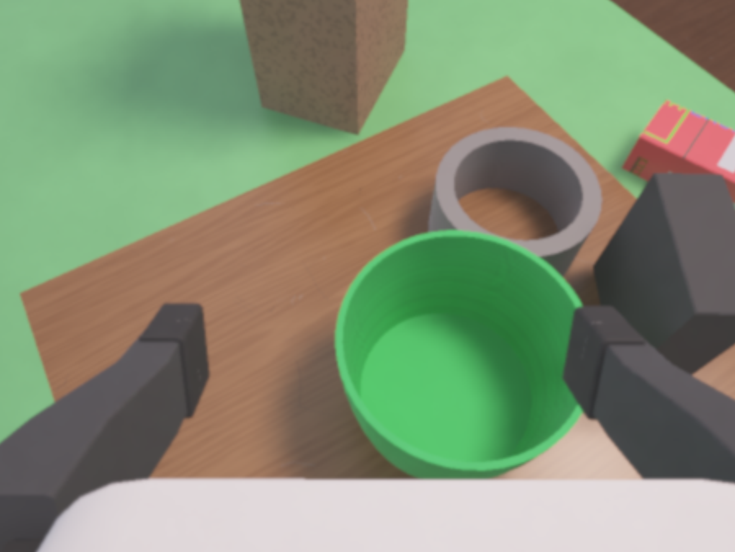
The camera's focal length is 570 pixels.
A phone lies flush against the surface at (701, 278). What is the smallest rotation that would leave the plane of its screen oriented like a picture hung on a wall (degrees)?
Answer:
90 deg.
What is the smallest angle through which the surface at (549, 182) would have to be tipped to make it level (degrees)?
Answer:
90 deg.
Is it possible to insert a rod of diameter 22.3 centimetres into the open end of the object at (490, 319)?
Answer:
No.
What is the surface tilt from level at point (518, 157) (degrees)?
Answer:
90 deg.
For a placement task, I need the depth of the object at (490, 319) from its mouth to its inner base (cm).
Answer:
7.4 centimetres.
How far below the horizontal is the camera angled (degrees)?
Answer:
60 deg.
